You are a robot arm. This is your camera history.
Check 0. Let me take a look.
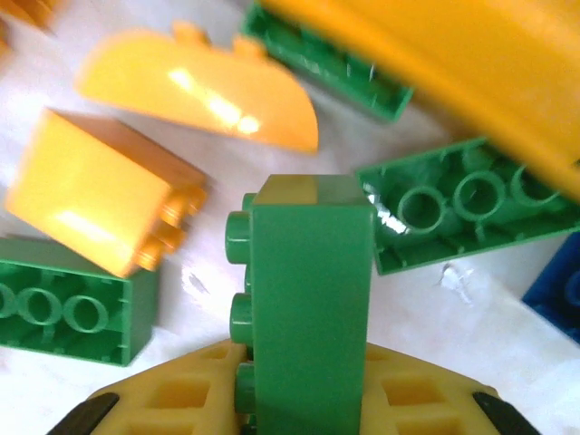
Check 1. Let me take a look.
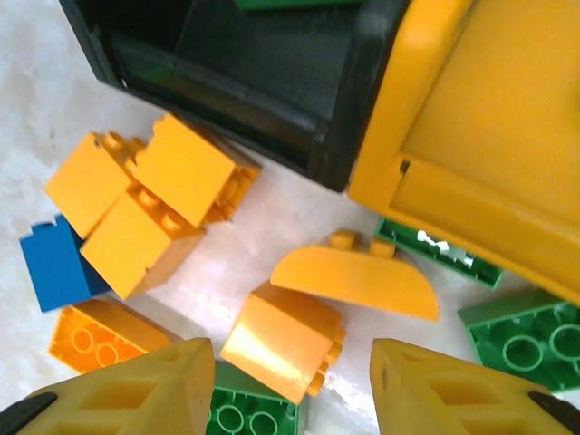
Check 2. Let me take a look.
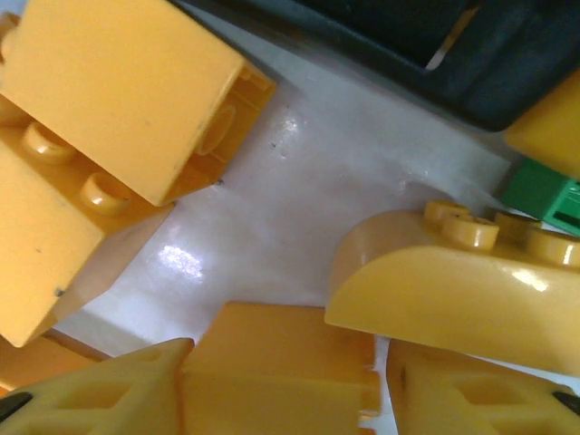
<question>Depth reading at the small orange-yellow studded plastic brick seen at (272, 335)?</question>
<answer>About 0.088m.</answer>
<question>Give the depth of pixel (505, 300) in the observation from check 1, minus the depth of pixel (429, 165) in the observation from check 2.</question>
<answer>0.055m.</answer>
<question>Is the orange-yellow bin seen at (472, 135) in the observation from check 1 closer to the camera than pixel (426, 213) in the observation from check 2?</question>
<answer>Nope.</answer>
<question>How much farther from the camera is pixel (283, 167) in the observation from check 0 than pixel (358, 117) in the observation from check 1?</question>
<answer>0.021m.</answer>
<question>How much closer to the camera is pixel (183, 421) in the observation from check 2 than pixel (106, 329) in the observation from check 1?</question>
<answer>0.095m.</answer>
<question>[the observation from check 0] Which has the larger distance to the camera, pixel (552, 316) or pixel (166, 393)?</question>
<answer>Pixel (552, 316).</answer>
